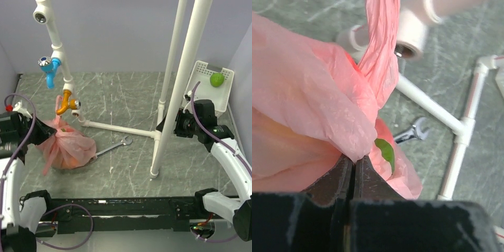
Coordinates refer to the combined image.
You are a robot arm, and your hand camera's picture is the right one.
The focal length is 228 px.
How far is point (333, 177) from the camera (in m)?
0.10
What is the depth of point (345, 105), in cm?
12.9
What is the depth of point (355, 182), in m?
0.09
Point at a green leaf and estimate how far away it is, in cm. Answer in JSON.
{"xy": [386, 149], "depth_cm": 17.1}
